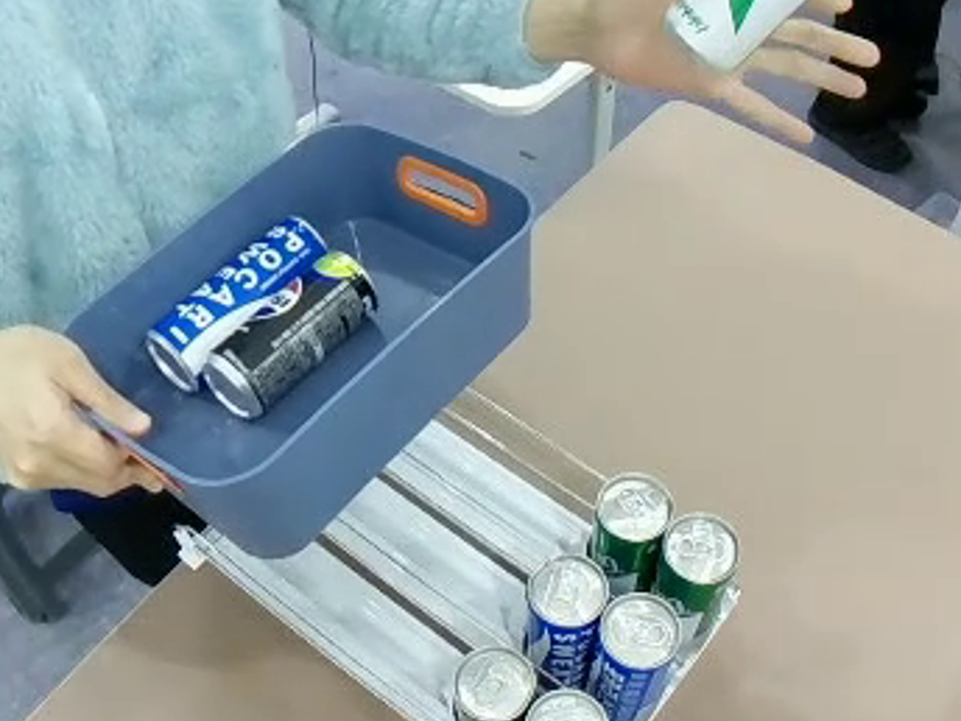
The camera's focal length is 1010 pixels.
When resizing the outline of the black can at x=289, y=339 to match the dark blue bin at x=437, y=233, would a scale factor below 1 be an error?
Yes.
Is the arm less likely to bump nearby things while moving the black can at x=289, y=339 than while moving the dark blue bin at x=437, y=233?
Yes.
